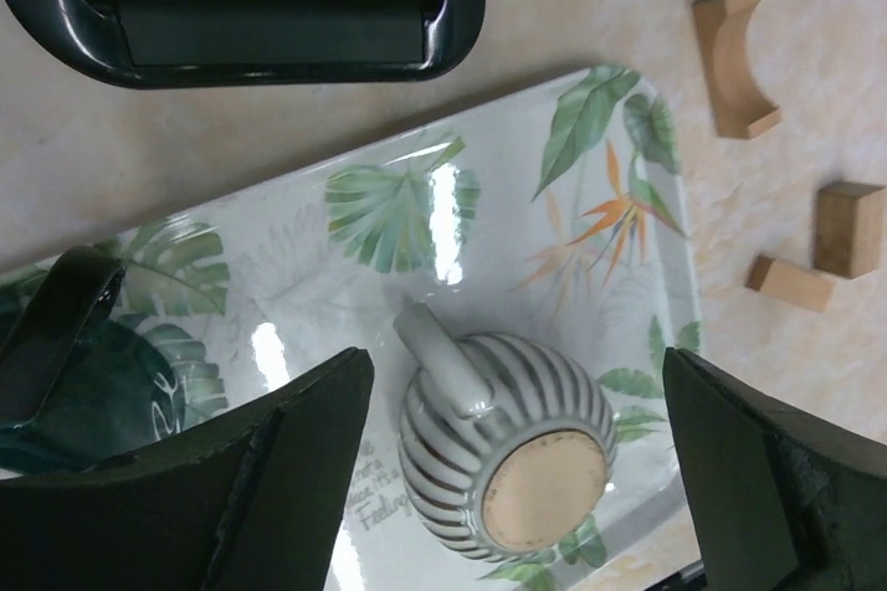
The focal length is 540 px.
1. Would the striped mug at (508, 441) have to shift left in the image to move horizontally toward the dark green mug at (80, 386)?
Yes.
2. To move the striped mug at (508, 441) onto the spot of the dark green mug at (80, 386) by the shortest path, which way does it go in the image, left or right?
Left.
